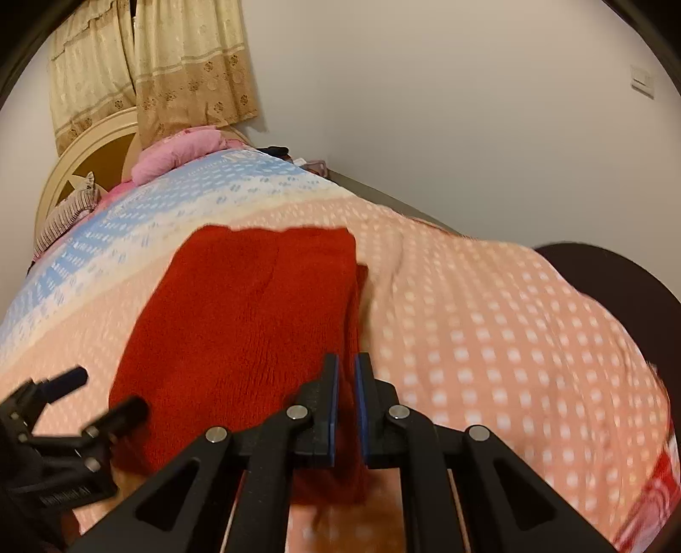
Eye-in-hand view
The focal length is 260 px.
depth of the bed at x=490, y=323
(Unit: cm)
19.6 cm
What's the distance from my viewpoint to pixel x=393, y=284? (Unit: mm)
268 mm
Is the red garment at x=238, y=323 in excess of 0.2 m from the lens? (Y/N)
N
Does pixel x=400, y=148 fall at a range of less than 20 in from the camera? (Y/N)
N
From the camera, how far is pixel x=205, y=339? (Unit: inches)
5.2 in
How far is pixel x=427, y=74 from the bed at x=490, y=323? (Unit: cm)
120.3 cm
